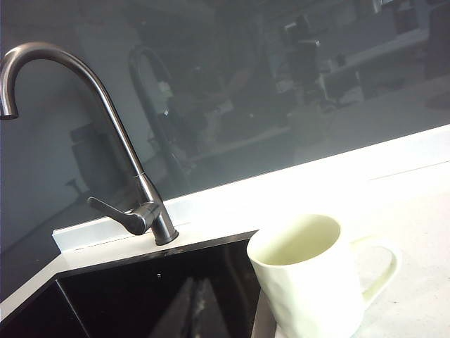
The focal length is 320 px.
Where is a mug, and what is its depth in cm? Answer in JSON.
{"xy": [325, 285], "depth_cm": 26.0}
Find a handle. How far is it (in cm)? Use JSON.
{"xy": [378, 285], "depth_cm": 28.2}
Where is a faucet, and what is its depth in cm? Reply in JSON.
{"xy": [150, 214], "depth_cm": 58.2}
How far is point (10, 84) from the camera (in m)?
0.437
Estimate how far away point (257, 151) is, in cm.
61.6
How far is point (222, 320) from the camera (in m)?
0.392
